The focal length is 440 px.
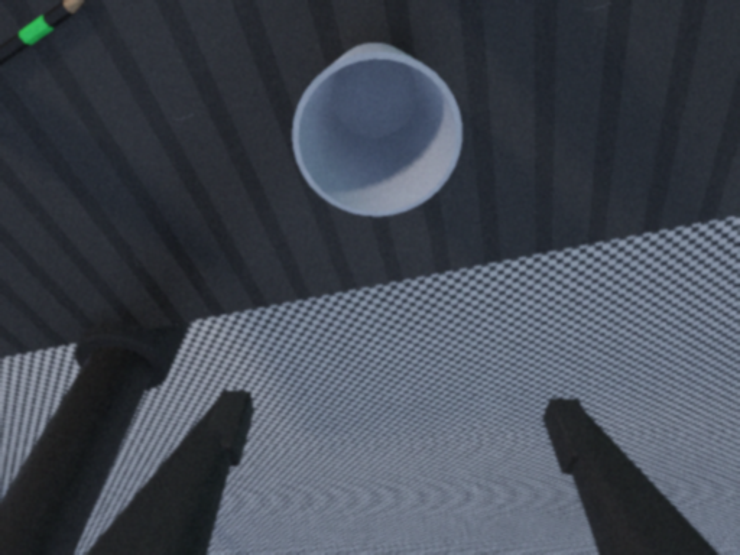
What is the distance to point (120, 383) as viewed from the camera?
0.403 metres

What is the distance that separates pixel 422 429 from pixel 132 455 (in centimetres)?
131.2

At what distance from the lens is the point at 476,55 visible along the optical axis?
0.283 m

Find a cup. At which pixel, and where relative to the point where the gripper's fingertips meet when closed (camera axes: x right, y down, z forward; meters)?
[377,132], offset (-0.002, -0.135, 0.195)

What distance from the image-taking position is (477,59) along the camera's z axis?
0.933 ft

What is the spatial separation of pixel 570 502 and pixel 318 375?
5.493ft

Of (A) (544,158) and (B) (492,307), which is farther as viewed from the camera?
(B) (492,307)

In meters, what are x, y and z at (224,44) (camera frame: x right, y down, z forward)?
(-0.091, -0.146, 0.277)

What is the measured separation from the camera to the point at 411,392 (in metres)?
1.712

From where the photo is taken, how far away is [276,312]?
1.428 metres

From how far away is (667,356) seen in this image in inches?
62.64

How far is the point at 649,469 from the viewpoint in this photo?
2132 mm

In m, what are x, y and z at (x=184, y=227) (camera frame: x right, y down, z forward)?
(-0.153, -0.041, 0.364)

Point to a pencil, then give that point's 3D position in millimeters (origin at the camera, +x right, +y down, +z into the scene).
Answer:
[38,29], at (-198, -148, 264)

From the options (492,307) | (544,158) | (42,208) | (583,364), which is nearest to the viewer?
(544,158)

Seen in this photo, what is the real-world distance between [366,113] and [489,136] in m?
0.090

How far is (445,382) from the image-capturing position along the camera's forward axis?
1.674 m

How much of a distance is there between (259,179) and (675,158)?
313 mm

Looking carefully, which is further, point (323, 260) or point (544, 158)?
point (323, 260)
